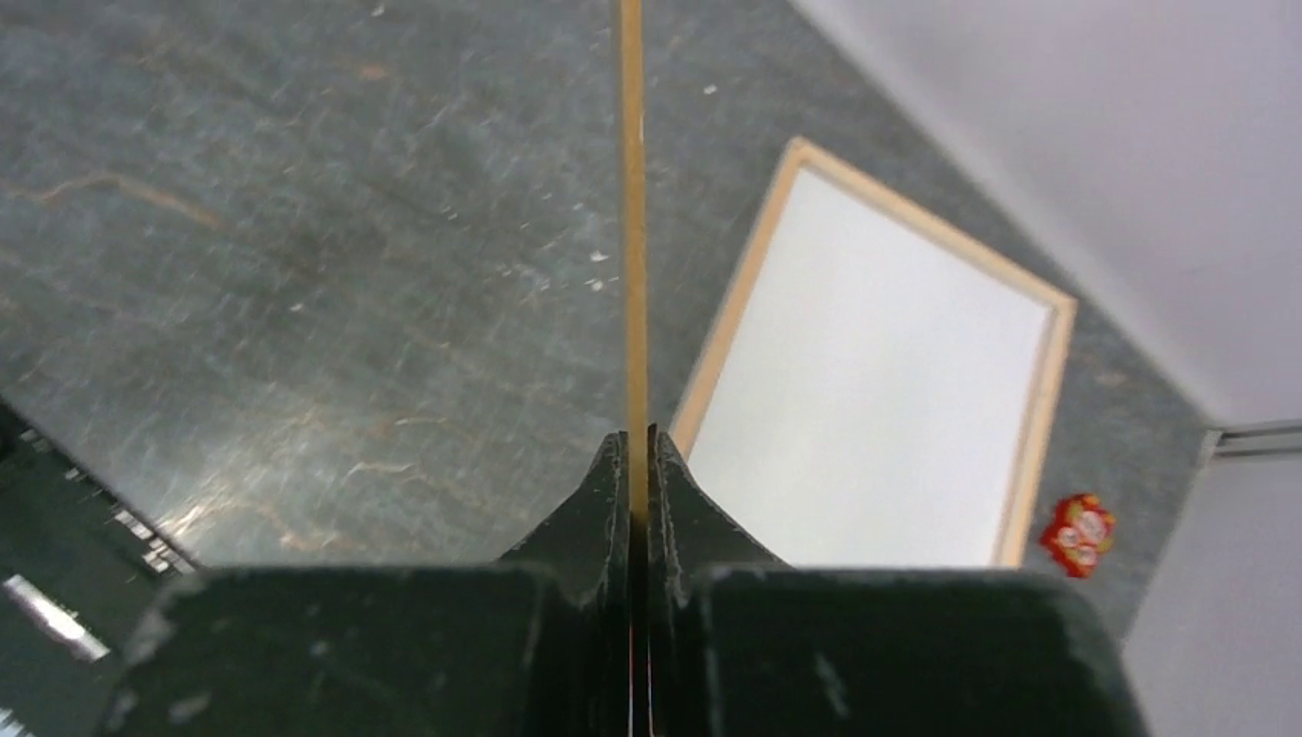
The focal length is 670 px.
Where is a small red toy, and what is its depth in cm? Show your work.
Pixel: (1078, 536)
Endpoints: (1056, 510), (1101, 555)
Size in pixels = √((1101 − 1056)² + (555 − 510)²) = 64 px
Actual size ≈ 5.5 cm
Depth = focal length × actual size / size in pixels = 670 × 5.5 / 64 = 57.6 cm
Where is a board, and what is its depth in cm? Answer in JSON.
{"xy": [865, 415], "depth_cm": 58.5}
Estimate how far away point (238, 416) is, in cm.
44.8
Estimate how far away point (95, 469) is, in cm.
41.9
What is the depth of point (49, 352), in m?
0.42
